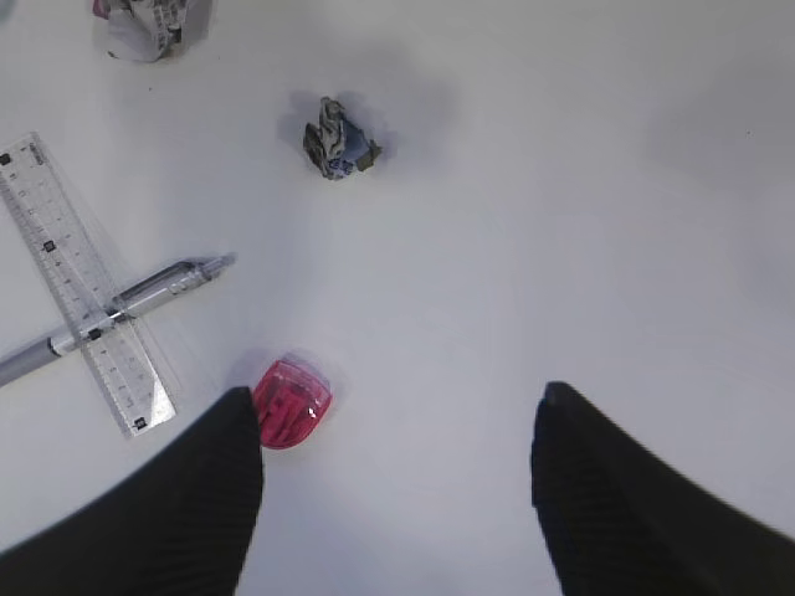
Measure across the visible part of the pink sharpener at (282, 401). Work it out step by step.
Actual span ≈ 3.7 cm
Endpoints: (258, 382), (316, 427)
Span in the image = sqrt((316 - 258)^2 + (427 - 382)^2) = 73 px
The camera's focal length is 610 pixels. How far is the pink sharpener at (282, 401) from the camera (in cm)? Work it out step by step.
Distance = focal length * actual span / span in the image = 610 * 3.7 / 73 = 30.9 cm
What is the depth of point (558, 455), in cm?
10.3
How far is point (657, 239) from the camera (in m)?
0.329
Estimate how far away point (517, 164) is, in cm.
32.4
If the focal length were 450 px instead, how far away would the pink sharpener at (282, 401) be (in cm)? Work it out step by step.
Distance = focal length * actual span / span in the image = 450 * 3.7 / 73 = 22.8 cm
